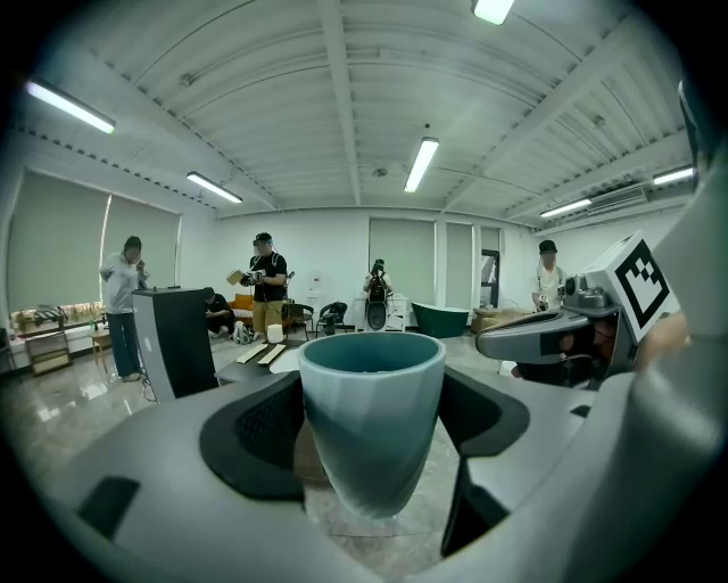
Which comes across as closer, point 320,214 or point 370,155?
point 370,155

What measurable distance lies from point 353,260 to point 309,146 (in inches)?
87.23

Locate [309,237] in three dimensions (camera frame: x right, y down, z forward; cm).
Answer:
(-120.1, -110.8, 351.3)

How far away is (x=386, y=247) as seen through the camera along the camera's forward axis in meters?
3.644

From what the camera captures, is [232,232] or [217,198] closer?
[217,198]

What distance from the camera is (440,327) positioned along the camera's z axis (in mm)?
3015

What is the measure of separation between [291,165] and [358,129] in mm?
1223

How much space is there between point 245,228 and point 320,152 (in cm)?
273.9

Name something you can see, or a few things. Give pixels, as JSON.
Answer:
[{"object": "cup", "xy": [372, 416]}]

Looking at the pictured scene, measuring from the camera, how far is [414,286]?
3694mm

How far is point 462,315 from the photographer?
3.047 meters

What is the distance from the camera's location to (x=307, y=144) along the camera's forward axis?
68.26 inches

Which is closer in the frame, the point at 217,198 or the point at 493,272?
the point at 217,198

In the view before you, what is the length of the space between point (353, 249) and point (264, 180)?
2.156 m

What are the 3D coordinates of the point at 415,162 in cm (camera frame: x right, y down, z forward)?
(58.7, -149.1, 171.1)

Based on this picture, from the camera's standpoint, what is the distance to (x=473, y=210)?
325.7cm

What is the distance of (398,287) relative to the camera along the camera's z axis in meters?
3.682

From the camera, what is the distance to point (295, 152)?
186.4 cm
